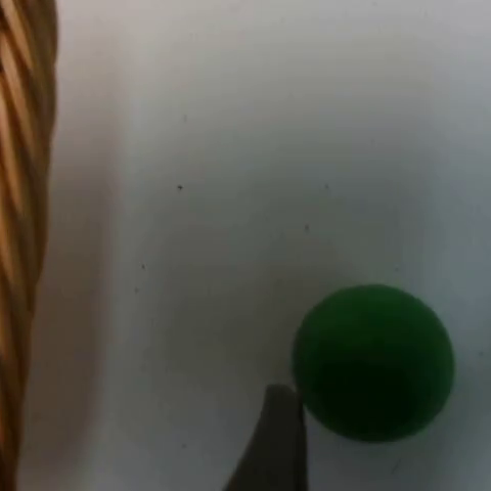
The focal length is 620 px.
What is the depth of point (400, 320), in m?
0.169
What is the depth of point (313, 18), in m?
0.205
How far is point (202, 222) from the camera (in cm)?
20.4
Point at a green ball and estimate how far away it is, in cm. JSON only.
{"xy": [372, 357], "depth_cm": 16.3}
